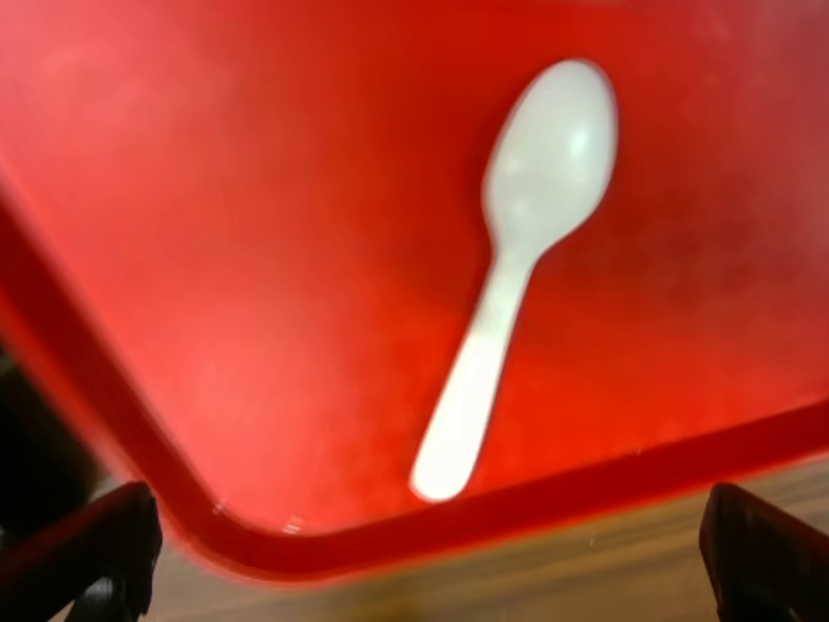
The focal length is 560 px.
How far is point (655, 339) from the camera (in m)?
0.196
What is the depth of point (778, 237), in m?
0.180
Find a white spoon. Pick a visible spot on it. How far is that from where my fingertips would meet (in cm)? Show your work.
Where the fingertips would meet: at (429, 512), depth ≈ 9.5 cm
White spoon: at (546, 180), depth ≈ 15.8 cm
Ahead = object depth - fingertip depth = 15.8 - 9.5 = 6.3 cm
Right of the fingertips ≈ 3.2 cm
Down from the fingertips ≈ -7.1 cm
Straight-line distance = √(ahead² + right² + down²) = √(6.3² + 3.2² + (-7.1)²) = 10.0 cm
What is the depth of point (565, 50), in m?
0.148
